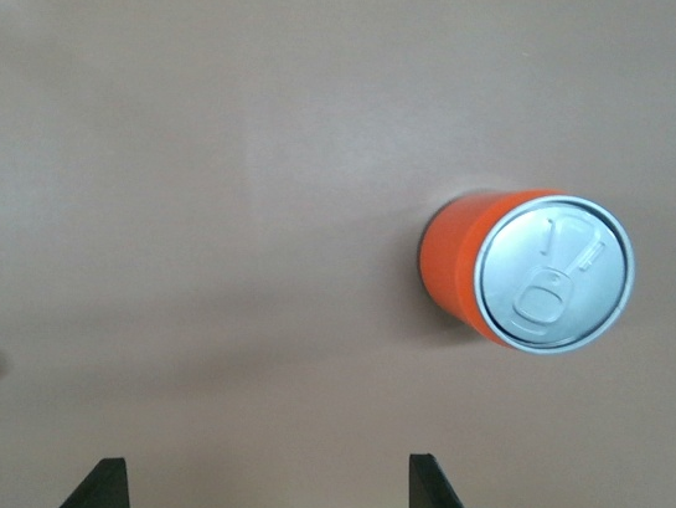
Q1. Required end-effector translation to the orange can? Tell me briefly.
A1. The orange can is 25.0 cm right, 4.3 cm up and 33.3 cm forward.

